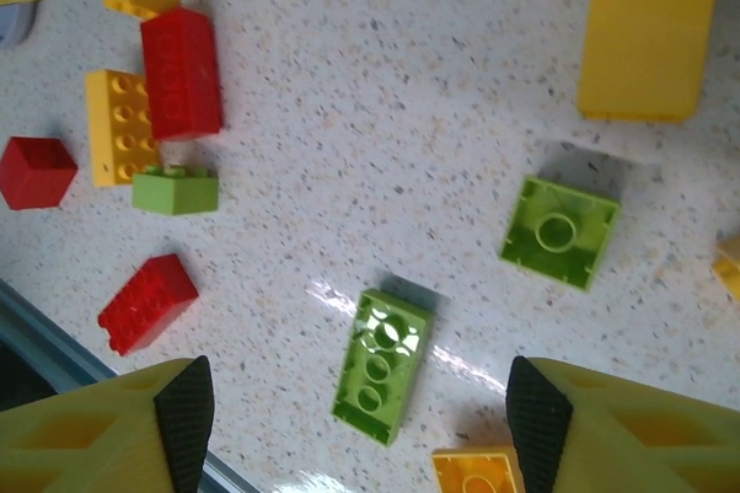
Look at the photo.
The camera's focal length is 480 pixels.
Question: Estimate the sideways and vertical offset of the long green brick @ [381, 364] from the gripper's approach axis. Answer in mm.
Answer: 11mm to the right, 88mm down

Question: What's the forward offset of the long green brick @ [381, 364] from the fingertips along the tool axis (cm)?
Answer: roughly 9.3cm

